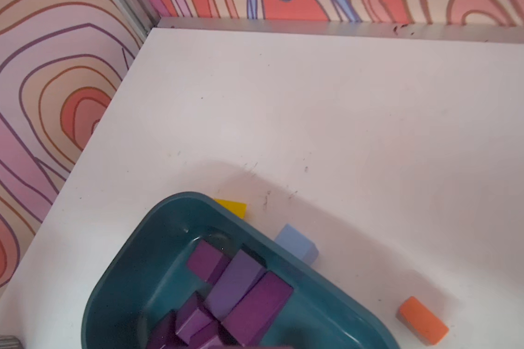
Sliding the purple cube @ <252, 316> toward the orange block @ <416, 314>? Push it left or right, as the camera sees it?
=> Right.
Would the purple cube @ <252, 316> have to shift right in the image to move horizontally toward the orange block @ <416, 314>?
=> Yes.
